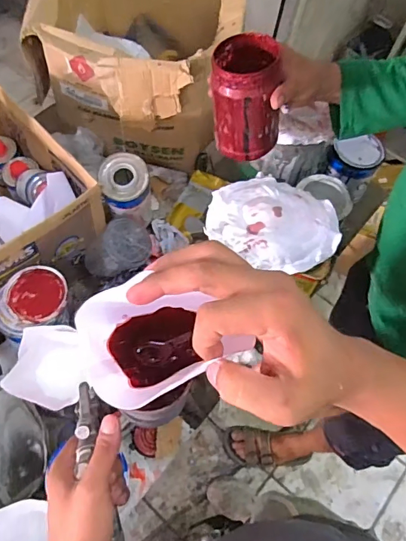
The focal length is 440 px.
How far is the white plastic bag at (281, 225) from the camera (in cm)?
59.1
